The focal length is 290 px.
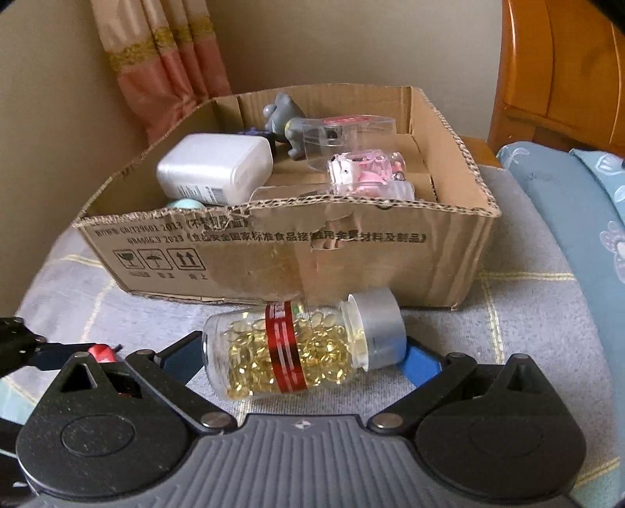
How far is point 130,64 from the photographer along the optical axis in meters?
0.41

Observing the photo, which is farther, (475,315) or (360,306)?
(475,315)

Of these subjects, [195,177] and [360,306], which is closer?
[360,306]

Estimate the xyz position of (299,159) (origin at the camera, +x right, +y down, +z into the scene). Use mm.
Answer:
(-3, -108, 276)

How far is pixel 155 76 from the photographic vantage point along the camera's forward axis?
0.45 meters

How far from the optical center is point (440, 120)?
18.4 centimetres

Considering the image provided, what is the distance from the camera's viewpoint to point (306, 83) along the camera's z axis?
0.72 metres

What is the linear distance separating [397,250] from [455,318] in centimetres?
7.2

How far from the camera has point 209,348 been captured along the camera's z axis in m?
0.11

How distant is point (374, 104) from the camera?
290mm

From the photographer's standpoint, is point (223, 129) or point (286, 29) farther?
point (286, 29)

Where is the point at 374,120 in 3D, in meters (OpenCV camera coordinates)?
(0.060, -0.123, 0.215)

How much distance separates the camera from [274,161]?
27.8cm

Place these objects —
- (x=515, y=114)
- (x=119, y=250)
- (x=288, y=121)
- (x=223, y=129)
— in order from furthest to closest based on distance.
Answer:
(x=515, y=114), (x=223, y=129), (x=288, y=121), (x=119, y=250)

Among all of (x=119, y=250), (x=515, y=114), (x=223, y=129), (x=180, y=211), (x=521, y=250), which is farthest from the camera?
(x=515, y=114)

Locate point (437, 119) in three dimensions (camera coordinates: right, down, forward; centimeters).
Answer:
(10.8, -11.9, 19.3)

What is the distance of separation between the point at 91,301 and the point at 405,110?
0.38 metres

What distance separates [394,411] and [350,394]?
8.9 centimetres

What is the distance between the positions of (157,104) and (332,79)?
0.48 m

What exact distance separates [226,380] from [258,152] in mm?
176

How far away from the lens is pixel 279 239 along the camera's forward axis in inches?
5.34

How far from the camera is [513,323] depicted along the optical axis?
0.494 feet

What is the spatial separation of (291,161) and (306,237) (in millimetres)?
170
